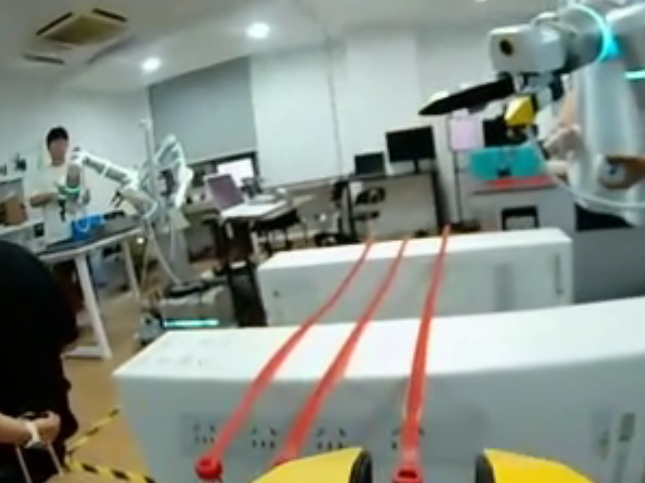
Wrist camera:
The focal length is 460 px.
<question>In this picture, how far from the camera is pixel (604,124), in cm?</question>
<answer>85.0 centimeters</answer>
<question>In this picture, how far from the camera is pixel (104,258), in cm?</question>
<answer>487.5 centimeters</answer>
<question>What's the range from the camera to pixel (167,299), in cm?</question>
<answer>274.1 centimeters</answer>
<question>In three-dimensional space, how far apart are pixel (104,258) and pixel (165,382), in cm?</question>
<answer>527.7 centimeters</answer>
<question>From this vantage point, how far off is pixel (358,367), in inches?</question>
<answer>7.3 inches</answer>
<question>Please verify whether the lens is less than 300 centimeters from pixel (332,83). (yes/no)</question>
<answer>no</answer>
